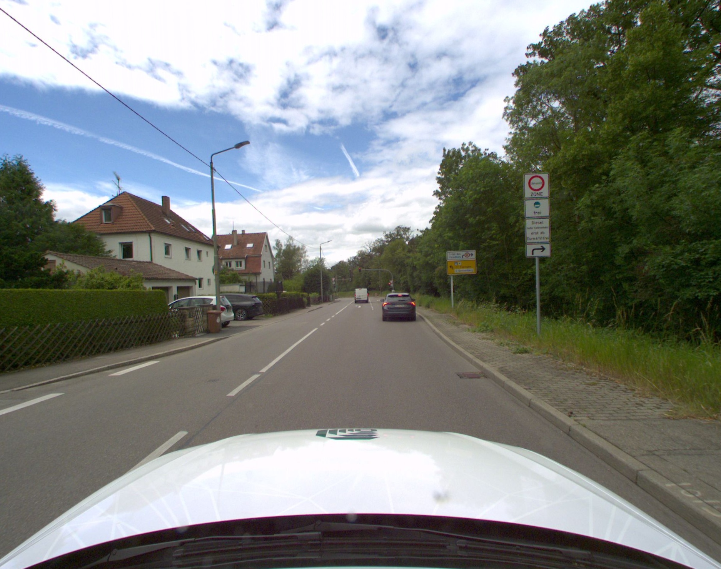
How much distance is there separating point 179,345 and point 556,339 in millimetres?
10353

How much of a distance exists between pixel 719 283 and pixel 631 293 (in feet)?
13.4

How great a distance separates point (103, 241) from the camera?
2893 centimetres

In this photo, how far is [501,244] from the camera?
75.4 feet

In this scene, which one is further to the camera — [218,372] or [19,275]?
[19,275]

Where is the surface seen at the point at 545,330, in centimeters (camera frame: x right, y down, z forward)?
(413, 103, 864)

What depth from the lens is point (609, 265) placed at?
1646cm

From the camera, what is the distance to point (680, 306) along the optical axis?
11758 mm

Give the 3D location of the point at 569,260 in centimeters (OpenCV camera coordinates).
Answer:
(959, -110, 1779)

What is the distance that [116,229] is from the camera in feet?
95.3

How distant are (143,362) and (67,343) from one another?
2172 millimetres

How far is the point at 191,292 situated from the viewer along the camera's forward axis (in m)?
25.3

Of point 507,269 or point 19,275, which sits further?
point 507,269

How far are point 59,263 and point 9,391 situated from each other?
44.5 feet

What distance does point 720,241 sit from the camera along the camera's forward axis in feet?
31.3

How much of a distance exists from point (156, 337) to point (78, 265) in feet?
30.1

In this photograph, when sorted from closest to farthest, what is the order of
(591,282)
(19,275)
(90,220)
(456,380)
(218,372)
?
1. (456,380)
2. (218,372)
3. (19,275)
4. (591,282)
5. (90,220)

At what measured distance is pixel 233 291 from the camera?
4464cm

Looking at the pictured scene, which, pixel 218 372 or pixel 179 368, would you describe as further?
pixel 179 368

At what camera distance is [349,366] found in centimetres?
801

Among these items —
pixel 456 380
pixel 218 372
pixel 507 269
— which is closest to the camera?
pixel 456 380

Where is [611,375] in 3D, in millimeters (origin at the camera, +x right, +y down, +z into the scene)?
(3876, 1407, 6015)

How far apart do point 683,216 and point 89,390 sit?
42.6 feet
